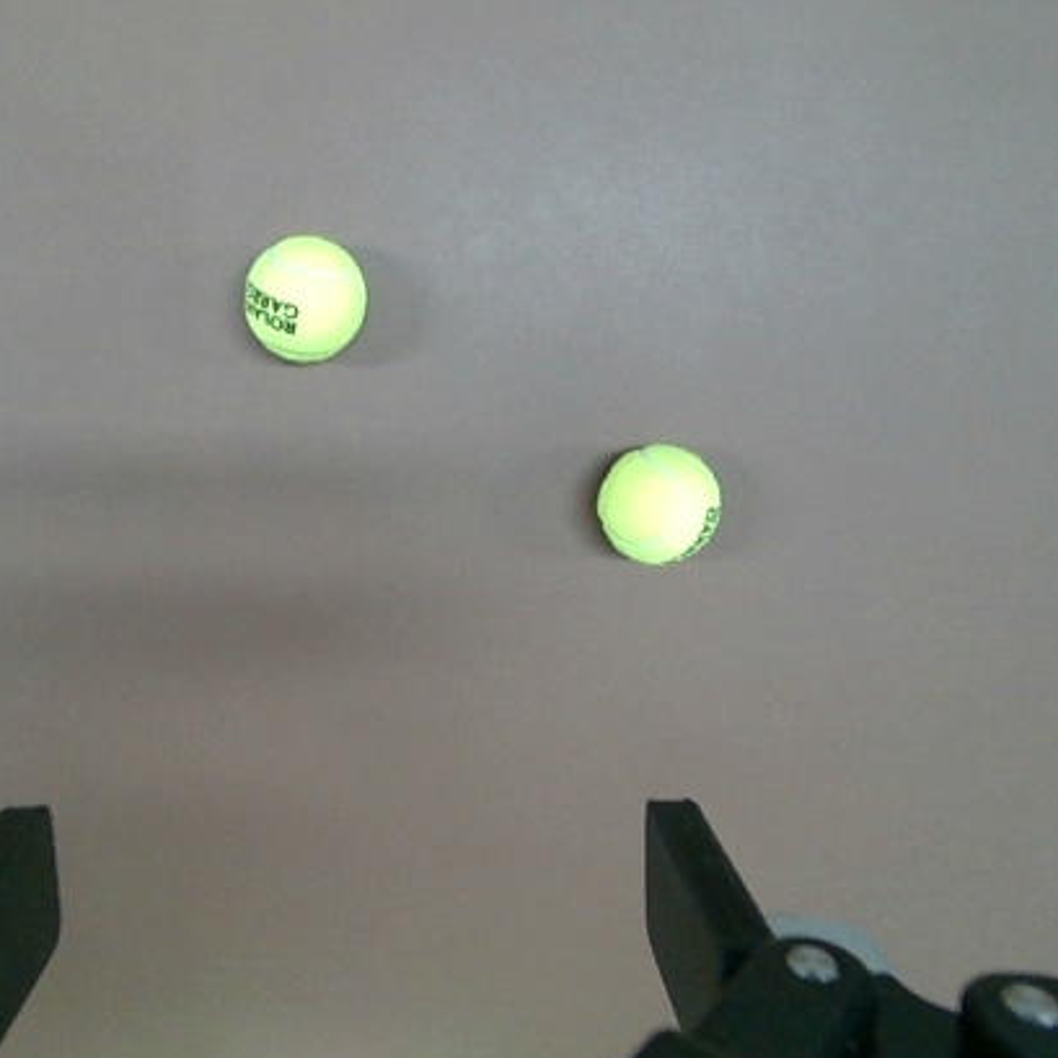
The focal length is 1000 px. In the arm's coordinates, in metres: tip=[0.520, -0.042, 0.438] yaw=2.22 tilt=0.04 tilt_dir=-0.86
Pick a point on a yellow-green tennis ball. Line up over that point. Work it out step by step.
Yellow-green tennis ball: pixel (660, 492)
Spot straight below the gripper: (422, 468)
Offset right in the image ≈ 0.131 m
Offset up in the image ≈ -0.008 m
Image right, in the arm's axes = (cos(yaw), sin(yaw)) = (cos(2.22), sin(2.22)) = (-0.605, 0.797)
Image up, in the arm's axes = (-sin(yaw), cos(yaw)) = (-0.797, -0.605)
Move = offset right × image right + offset up × image up = 0.131 × (-0.605, 0.797) + (-0.008) × (-0.797, -0.605) = (-0.073, 0.109) m
Target = tip + move = (0.520, -0.042) + (-0.073, 0.109) = (0.447, 0.067) m
Length of the move = √((-0.073)² + 0.109²) = 0.131 m
Lined up to begin with (within 0.02 m)? 0.131 ≥ 0.02, so no
